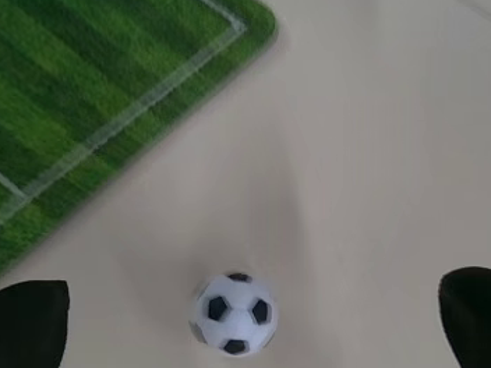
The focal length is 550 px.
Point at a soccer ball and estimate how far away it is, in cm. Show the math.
Pixel: (233, 312)
Endpoints: (198, 295), (274, 333)
Apparent size = sqrt((274 - 198)^2 + (333 - 295)^2) = 85 px
Real size ≈ 2.1 cm
Depth = focal length * real size / apparent size = 550 * 2.1 / 85 = 13.6 cm
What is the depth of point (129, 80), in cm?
19.6
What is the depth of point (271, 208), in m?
0.180
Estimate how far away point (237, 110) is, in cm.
19.8
